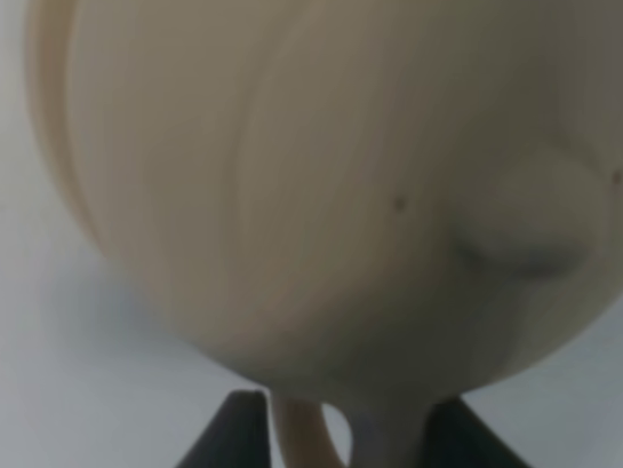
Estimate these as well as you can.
i need the depth for the spot at (53, 385)
Roughly 6.3 in from the viewpoint.

what is distance between the spot at (114, 443) and the spot at (542, 428)
About 5.0 in apart.

What's the distance to the spot at (60, 319) from the camera position?
Roughly 6.1 in from the viewpoint.

What's the distance from my viewpoint to the spot at (66, 434)?
6.5 in, roughly.

Is the spot at (542, 428) at a shallower depth than the spot at (114, 443)?
No

Along the viewing direction, how far away is the spot at (417, 437)?
Depth: 4.2 in.

What's the distance to the spot at (55, 428) from the camera position?
6.4 in.

